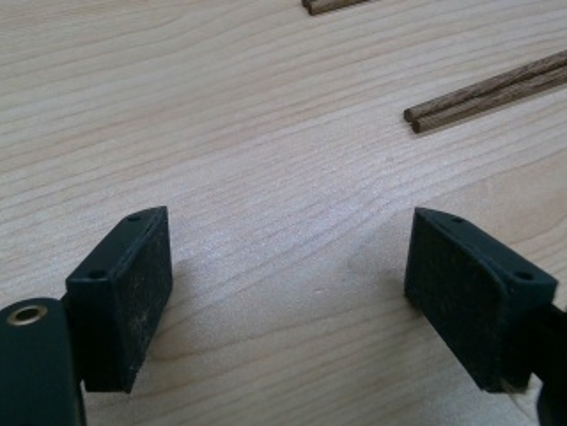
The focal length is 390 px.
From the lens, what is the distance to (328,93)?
151 mm

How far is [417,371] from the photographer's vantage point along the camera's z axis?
0.105 meters

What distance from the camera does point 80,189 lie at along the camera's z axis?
12.3 cm

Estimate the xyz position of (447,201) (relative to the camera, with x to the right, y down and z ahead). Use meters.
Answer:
(0.053, -0.004, 0.130)

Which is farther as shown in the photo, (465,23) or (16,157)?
(465,23)

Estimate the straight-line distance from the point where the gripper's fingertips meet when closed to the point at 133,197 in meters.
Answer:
0.052

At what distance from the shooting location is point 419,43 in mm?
168

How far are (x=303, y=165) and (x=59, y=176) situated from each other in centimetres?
8.4

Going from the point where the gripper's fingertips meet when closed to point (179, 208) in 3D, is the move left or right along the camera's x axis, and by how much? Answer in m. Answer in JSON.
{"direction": "left", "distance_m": 0.034}

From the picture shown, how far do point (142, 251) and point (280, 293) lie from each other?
0.159ft

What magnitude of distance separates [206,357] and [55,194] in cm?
7.4

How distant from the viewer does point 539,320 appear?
0.225 feet

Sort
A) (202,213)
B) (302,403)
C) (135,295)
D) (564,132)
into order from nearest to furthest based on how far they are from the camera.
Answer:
(135,295) < (302,403) < (202,213) < (564,132)

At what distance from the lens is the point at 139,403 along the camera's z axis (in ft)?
0.313

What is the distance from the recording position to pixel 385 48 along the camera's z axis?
0.165 m

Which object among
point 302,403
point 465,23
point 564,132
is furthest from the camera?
point 465,23

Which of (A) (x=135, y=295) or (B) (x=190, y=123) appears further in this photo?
(B) (x=190, y=123)

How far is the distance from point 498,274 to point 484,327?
1.1 centimetres

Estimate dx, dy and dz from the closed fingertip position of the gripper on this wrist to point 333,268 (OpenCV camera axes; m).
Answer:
(0.015, 0.009, 0.003)

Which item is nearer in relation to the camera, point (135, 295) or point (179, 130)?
point (135, 295)

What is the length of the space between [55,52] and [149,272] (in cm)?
12.9

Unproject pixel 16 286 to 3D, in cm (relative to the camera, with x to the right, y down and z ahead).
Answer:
(-7.9, 2.2, 10.7)

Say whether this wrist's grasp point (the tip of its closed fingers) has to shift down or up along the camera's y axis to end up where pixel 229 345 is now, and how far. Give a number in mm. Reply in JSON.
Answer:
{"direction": "down", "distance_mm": 29}

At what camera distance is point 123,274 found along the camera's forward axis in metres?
0.066

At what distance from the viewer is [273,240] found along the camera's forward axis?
0.120m

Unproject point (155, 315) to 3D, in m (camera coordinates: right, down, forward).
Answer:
(-0.028, 0.022, 0.081)

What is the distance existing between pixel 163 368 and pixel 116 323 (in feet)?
0.137
